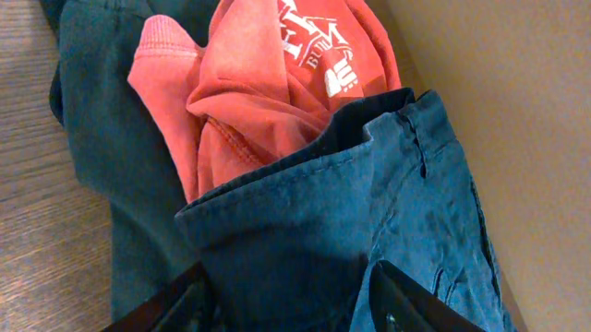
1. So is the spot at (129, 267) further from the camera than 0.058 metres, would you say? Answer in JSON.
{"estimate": true}
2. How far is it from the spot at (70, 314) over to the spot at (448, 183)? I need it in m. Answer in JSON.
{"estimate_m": 0.235}
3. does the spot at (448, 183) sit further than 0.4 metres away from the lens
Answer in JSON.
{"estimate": false}
